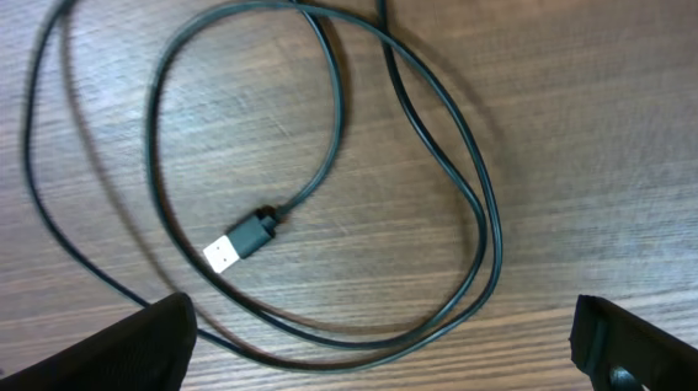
(1) Depth estimate for the connector @ (x=252, y=233), please.
Solution: 166 mm
(2) does the gripper need to shift left to line up with the connector @ (x=252, y=233)
Yes or no?
Solution: yes
